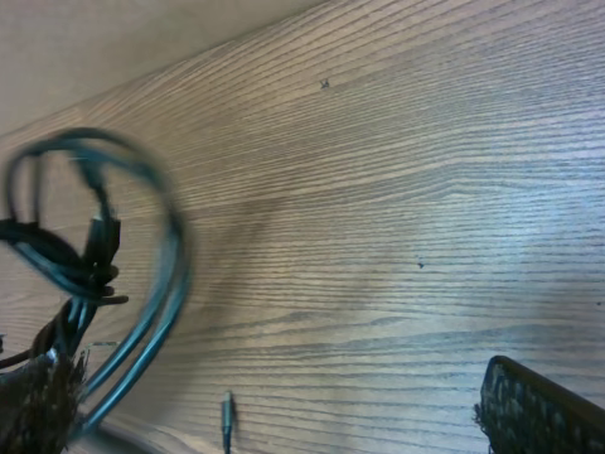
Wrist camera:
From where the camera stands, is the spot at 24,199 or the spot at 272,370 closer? the spot at 272,370
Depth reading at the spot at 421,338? 27.5cm
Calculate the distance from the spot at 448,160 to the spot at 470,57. 7.0cm
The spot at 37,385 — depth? 7.6cm
